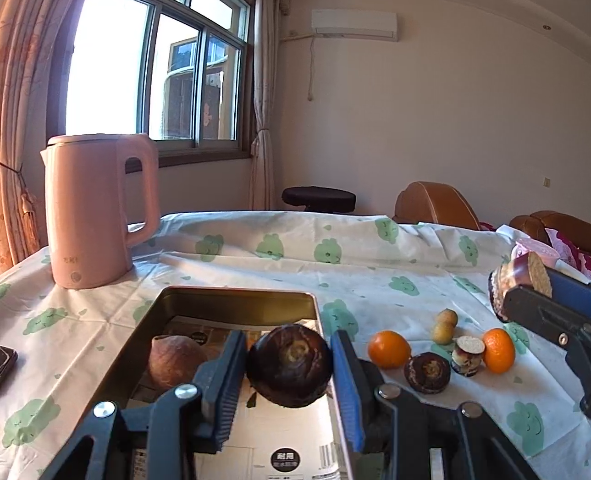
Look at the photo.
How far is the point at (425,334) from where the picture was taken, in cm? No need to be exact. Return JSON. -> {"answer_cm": 28}
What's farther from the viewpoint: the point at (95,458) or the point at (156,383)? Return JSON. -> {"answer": "point at (156,383)"}
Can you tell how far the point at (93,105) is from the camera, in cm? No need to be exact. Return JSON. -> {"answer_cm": 93}
